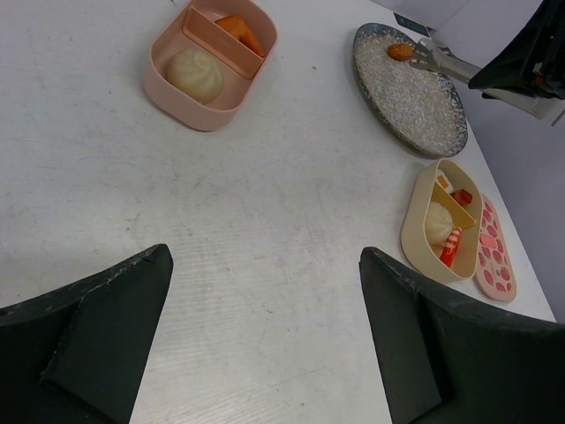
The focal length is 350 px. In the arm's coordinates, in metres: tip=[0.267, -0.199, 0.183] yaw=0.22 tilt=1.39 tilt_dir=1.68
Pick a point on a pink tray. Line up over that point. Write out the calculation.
Pink tray: pixel (167, 89)
Going straight down, the gripper lands at: (161, 317)
Error right in the image ≈ -0.035 m
Error up in the image ≈ 0.195 m
Image right, in the arm's axes = (cos(yaw), sin(yaw)) = (cos(0.22), sin(0.22)) = (0.976, 0.218)
Image up, in the arm's axes = (-sin(yaw), cos(yaw)) = (-0.218, 0.976)
Move = error right · image right + error up · image up = -0.035 · (0.976, 0.218) + 0.195 · (-0.218, 0.976) = (-0.077, 0.183) m
Target = tip + move = (0.267, -0.199) + (-0.077, 0.183) = (0.190, -0.016) m
Length of the move = √((-0.077)² + 0.183²) = 0.199 m
Already lined up (within 0.02 m)? 0.199 ≥ 0.02, so no
